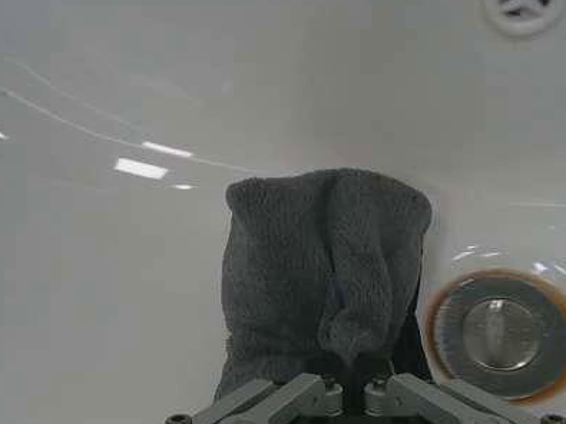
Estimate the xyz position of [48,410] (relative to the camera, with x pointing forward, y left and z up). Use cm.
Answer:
(25.3, 10.6, -9.0)

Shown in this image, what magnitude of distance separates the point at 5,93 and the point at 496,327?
25.2 cm

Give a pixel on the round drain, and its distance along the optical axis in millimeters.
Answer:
[506,331], 235 millimeters

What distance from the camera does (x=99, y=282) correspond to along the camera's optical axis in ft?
0.907

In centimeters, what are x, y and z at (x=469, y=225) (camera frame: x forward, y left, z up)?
(25.8, -8.8, -0.7)

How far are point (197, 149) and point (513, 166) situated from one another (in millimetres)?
151

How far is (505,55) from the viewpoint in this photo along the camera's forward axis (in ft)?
0.725

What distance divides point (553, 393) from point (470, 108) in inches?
4.91

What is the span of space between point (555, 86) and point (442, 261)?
0.090m

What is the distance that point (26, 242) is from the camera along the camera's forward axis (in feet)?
0.923

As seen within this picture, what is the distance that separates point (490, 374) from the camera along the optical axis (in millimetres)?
228

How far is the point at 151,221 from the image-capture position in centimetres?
28.4

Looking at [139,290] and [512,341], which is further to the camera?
[139,290]

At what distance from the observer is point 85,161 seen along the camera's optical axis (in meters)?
0.286

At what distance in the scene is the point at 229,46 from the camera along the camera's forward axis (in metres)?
0.251

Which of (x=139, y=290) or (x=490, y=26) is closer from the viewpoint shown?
(x=490, y=26)

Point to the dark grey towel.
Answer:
(321, 275)

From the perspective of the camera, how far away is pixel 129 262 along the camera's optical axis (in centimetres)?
27.9

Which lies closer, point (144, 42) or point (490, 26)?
point (490, 26)
